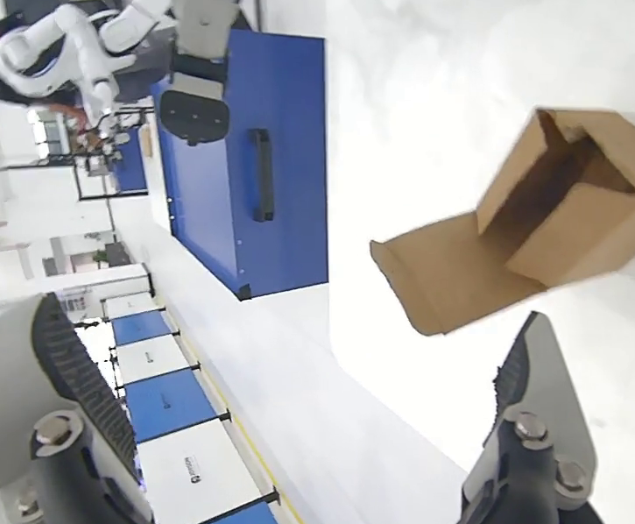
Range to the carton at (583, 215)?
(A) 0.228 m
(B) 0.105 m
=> (A)
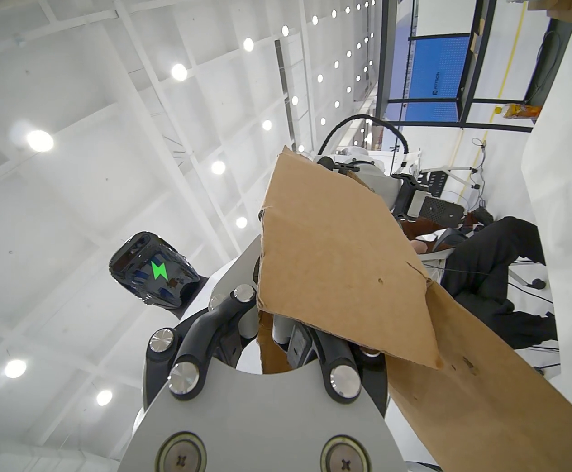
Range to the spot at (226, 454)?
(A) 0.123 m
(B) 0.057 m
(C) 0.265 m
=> (B)
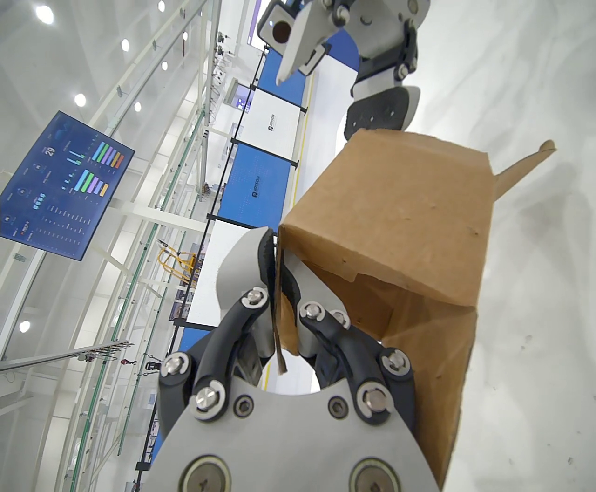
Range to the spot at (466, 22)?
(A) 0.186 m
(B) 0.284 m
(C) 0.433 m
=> (B)
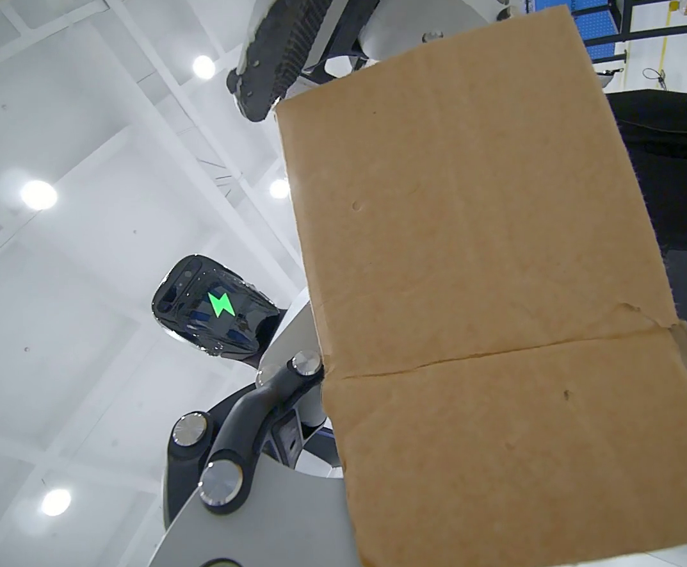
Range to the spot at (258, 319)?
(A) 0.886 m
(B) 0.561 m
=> (B)
